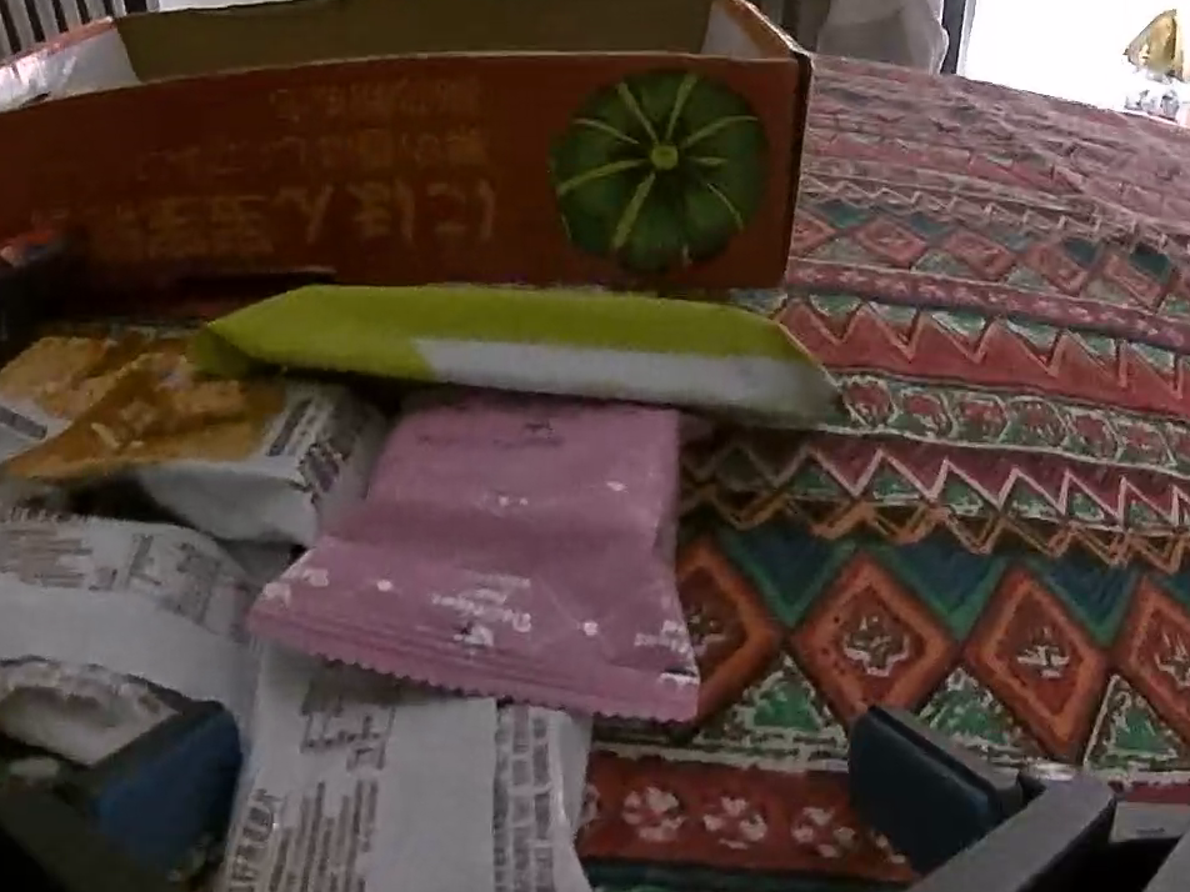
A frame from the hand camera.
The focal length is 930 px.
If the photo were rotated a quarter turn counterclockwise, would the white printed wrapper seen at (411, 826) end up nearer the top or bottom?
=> bottom
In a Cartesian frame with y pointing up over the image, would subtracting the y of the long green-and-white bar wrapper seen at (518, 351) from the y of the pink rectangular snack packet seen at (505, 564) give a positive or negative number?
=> negative
